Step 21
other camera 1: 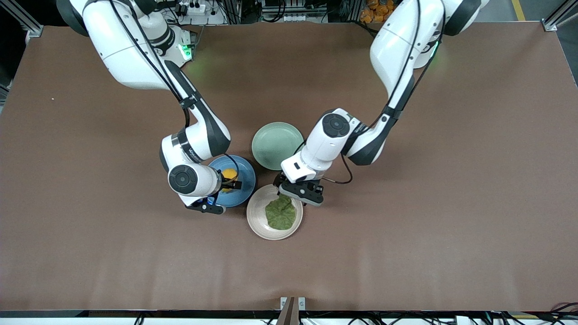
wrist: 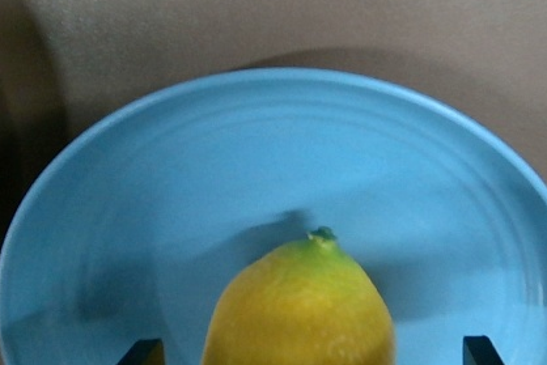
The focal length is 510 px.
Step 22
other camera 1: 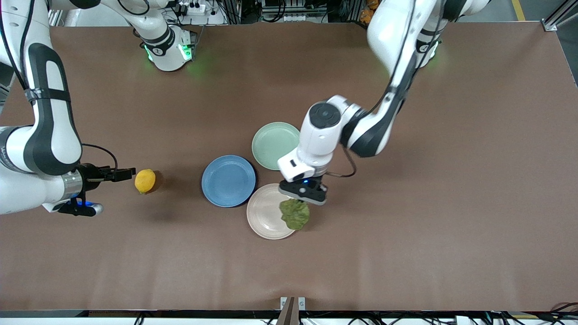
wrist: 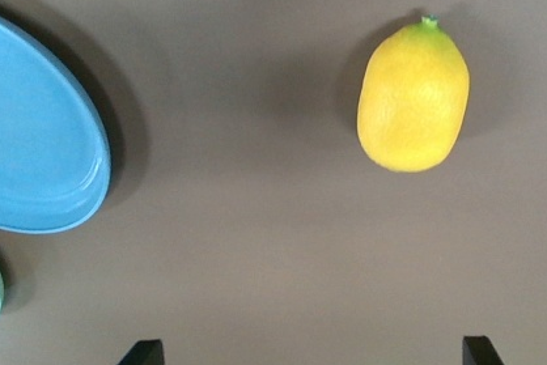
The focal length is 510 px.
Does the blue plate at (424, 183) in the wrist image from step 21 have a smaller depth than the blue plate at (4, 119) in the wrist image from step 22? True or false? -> true
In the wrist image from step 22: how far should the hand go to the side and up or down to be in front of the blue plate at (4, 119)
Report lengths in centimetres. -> 24.3 left, 6.5 up
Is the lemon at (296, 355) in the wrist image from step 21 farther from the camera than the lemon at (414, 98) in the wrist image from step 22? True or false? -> false
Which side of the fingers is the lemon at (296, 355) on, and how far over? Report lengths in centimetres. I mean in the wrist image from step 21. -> 0.4 left
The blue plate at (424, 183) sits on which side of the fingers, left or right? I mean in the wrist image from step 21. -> right
